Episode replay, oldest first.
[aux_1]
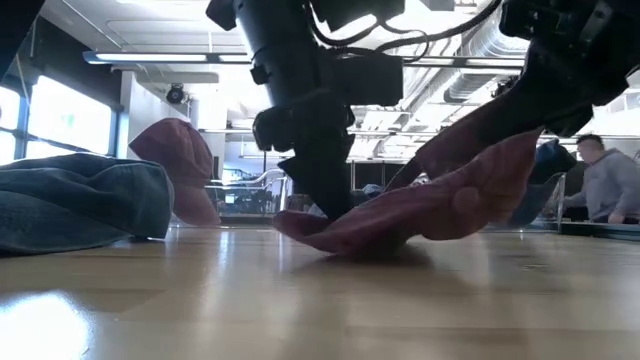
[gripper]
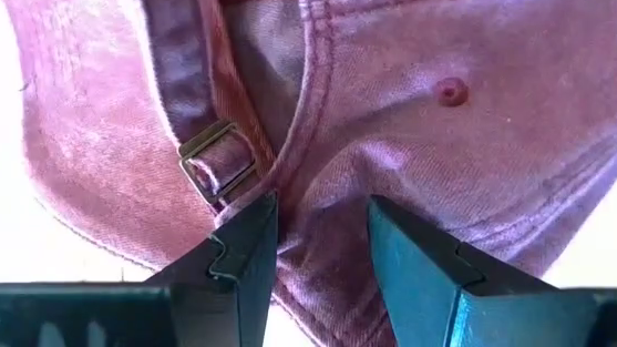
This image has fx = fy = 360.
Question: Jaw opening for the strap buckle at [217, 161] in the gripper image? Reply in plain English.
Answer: I'd estimate 2.3 cm.

